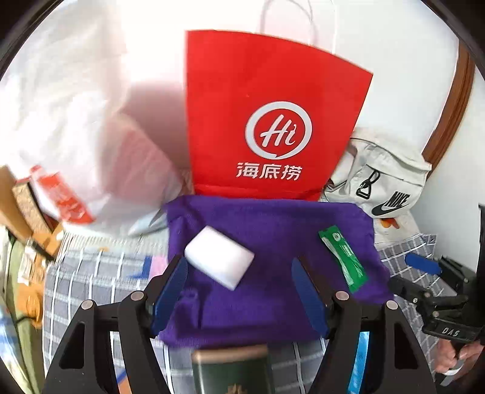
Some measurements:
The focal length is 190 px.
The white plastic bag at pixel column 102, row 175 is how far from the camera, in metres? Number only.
0.139
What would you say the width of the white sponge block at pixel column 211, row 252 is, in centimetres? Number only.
8.0
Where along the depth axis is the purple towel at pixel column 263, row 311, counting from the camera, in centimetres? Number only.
21.9
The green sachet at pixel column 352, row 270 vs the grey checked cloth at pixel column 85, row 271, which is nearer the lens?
grey checked cloth
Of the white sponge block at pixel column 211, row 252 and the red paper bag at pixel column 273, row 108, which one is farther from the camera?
white sponge block
